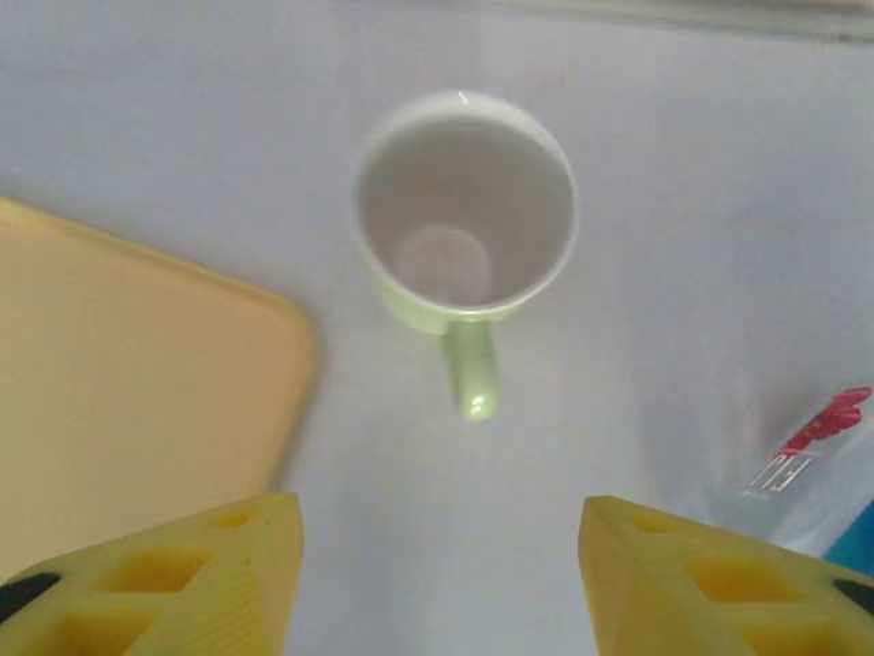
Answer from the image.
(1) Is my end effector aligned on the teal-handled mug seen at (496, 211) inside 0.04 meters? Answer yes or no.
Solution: yes
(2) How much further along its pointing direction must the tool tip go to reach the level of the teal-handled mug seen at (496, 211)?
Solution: roughly 145 millimeters
